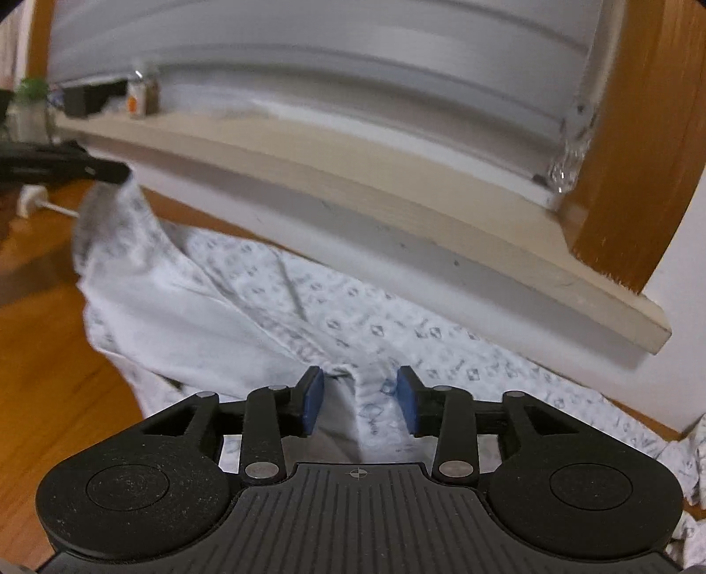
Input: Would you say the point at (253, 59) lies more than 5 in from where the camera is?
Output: Yes.
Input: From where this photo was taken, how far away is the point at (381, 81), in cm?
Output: About 27.1 cm.
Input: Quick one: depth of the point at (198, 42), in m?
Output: About 0.310 m.
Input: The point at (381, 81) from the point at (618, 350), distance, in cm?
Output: About 33.9 cm.
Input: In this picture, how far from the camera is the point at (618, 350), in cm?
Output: About 23.9 cm.
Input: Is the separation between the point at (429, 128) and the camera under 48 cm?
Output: Yes.
